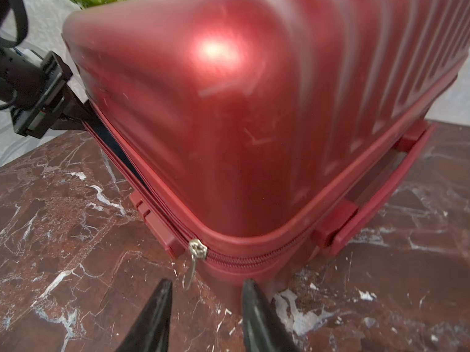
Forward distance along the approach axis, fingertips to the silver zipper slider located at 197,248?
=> 1.4 inches
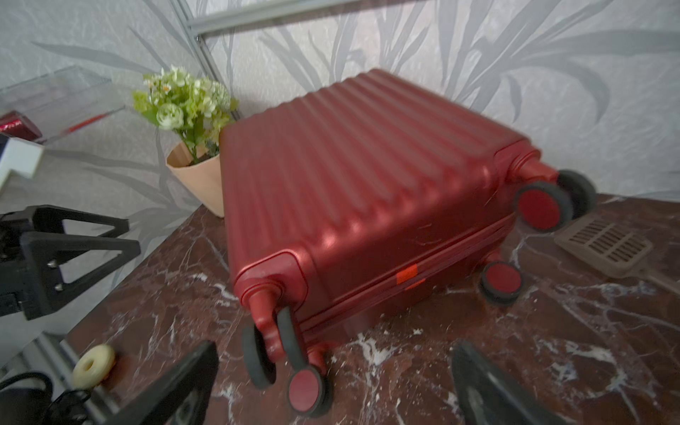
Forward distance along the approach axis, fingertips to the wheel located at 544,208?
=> 6.8 inches
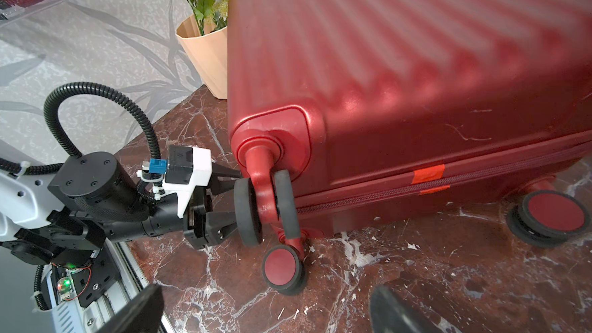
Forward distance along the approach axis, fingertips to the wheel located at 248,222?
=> 2.8 inches
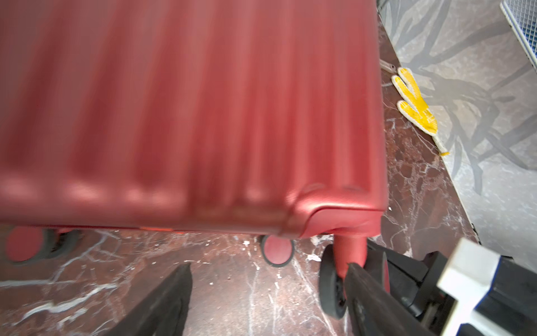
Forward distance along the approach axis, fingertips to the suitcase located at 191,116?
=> 2.2 inches
